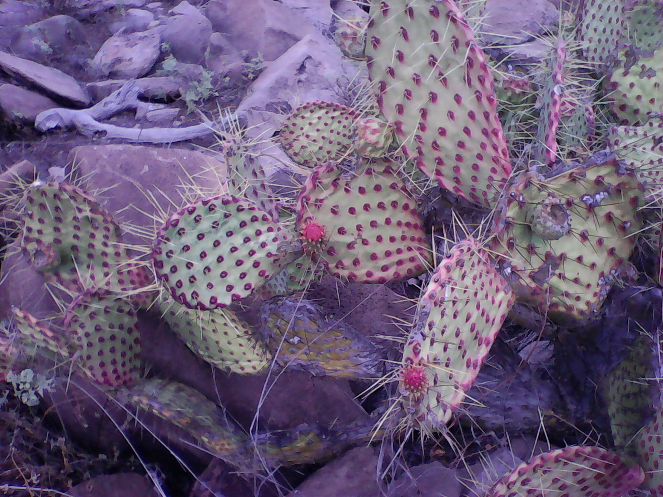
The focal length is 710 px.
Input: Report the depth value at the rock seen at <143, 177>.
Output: 85.1 cm
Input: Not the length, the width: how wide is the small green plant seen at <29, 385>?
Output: 4.4 cm
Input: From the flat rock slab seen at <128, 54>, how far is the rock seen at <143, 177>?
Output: 35.8 cm
